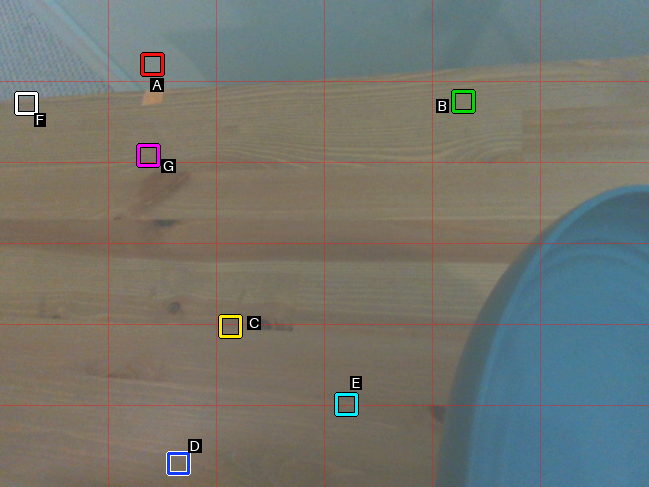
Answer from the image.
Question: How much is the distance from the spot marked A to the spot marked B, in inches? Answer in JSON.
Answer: {"value_in": 29.5}

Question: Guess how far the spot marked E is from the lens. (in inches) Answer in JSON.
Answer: {"value_in": 17.6}

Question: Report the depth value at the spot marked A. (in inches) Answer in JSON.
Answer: {"value_in": 42.7}

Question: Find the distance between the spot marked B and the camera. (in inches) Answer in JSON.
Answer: {"value_in": 19.5}

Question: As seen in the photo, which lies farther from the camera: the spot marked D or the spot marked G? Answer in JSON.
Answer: {"value": "spot marked G"}

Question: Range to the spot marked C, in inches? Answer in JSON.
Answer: {"value_in": 19.4}

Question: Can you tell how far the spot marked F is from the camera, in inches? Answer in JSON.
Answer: {"value_in": 24.8}

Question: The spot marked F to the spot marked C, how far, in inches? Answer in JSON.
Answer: {"value_in": 13.3}

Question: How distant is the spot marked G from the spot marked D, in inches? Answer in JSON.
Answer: {"value_in": 10.7}

